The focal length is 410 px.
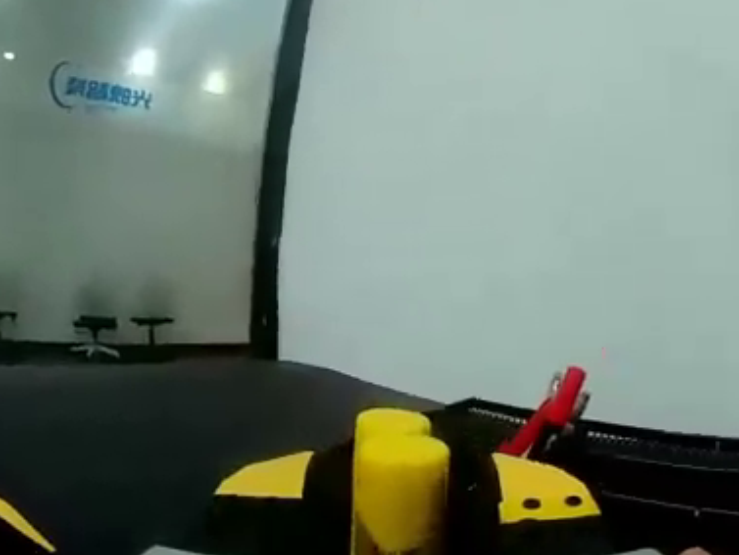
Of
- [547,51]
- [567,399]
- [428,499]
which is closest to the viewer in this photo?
[428,499]

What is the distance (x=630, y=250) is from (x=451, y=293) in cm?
25.6

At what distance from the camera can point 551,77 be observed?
461mm

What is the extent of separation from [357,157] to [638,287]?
0.532m

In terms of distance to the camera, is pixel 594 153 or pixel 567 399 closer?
pixel 567 399

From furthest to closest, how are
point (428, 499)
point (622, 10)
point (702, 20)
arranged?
point (622, 10), point (702, 20), point (428, 499)

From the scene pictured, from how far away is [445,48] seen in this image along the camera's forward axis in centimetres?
59.8

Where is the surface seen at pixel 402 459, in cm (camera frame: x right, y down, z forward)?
(0.8, 4.7, 9.8)

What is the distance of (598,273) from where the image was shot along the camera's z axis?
418mm

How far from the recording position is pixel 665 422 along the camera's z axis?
13.60 inches

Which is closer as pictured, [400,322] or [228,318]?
[400,322]

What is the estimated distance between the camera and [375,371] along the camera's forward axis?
686 millimetres

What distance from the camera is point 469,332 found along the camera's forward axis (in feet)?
1.806

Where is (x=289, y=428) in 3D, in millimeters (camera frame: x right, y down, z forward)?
(-93, 170, 443)

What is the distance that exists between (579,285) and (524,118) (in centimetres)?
23.2

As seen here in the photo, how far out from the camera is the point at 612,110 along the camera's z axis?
1.316 ft

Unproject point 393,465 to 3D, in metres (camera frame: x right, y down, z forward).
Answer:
(0.005, 0.048, 0.098)

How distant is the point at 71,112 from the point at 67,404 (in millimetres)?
585

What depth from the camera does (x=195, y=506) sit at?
0.248 m

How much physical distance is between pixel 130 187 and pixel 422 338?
64.8 centimetres

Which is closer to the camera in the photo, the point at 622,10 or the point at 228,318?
the point at 622,10

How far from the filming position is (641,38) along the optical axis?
362 mm

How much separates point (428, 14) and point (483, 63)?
18.8cm
